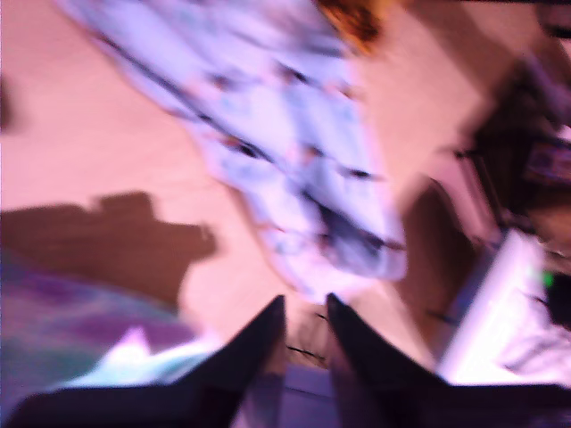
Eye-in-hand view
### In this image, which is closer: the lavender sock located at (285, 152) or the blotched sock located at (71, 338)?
the blotched sock

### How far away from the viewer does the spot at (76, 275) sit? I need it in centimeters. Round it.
roughly 18cm

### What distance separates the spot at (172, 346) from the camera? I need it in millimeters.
roughly 186mm

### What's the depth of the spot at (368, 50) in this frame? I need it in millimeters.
roughly 314mm

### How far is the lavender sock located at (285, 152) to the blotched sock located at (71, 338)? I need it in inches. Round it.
roughly 5in

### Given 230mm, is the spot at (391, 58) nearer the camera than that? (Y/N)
N

